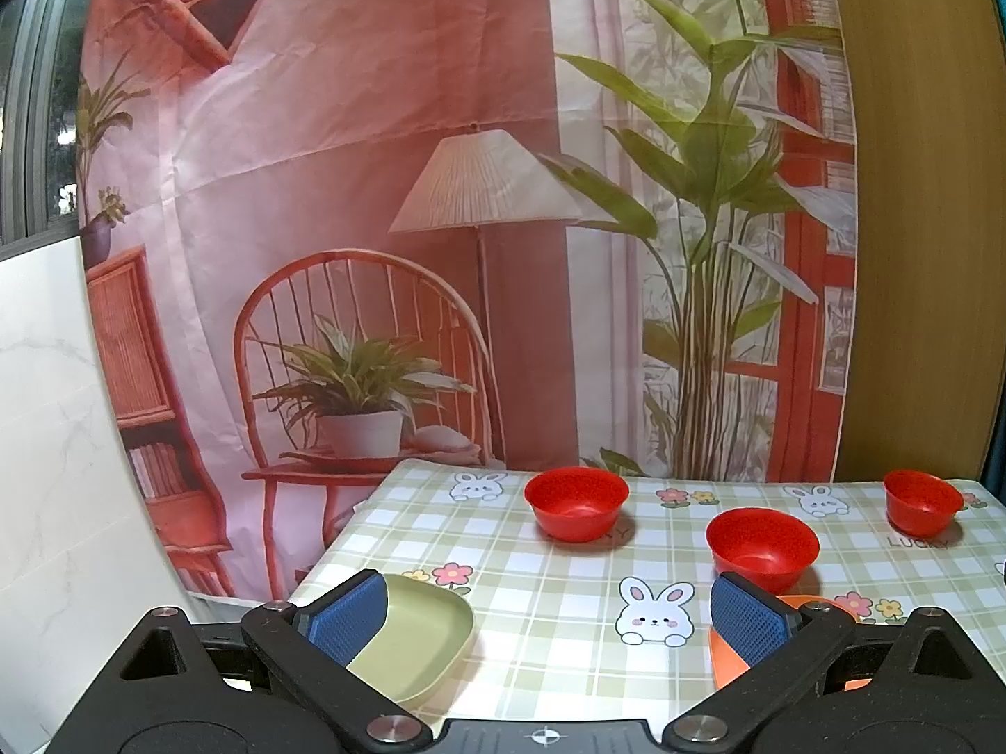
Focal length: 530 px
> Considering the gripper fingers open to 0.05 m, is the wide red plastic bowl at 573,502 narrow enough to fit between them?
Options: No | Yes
No
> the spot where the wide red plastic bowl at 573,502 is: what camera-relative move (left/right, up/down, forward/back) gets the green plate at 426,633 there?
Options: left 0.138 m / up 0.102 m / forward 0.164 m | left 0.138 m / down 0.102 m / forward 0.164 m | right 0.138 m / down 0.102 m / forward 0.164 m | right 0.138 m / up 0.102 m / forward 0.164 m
right 0.138 m / up 0.102 m / forward 0.164 m
